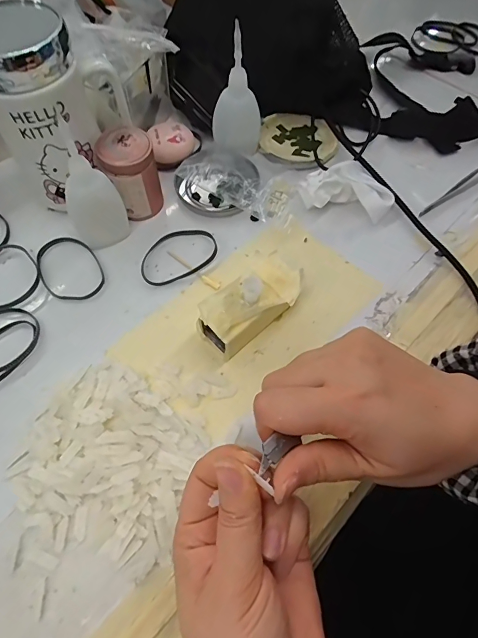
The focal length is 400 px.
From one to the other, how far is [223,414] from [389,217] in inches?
9.28

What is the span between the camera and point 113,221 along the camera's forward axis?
342 mm

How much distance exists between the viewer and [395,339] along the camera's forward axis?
318 millimetres

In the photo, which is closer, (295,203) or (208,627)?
(208,627)

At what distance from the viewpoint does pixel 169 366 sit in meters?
0.304

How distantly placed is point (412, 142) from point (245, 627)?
436mm

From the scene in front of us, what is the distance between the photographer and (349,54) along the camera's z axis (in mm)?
403

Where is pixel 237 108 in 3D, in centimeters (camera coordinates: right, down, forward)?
(-0.1, -19.3, 37.0)

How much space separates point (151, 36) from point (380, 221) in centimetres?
27.0

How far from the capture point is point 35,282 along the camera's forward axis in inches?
13.05

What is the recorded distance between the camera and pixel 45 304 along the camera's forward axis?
32.5 centimetres

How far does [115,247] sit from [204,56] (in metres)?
0.237

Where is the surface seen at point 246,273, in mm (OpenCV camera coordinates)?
(6, -34, 307)

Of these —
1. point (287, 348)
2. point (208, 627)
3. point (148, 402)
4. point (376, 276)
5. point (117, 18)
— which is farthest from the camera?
point (117, 18)

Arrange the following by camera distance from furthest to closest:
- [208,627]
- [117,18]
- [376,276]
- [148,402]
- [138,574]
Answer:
[117,18], [376,276], [148,402], [138,574], [208,627]

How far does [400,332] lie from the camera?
32.0 cm

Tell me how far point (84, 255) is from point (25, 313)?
67 millimetres

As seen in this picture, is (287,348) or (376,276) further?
(376,276)

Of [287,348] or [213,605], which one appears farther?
[287,348]

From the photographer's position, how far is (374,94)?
18.47 inches

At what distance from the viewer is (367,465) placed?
0.194 meters

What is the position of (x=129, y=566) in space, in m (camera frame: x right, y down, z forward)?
(-0.066, 0.148, 0.243)

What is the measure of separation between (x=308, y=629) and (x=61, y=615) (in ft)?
0.470
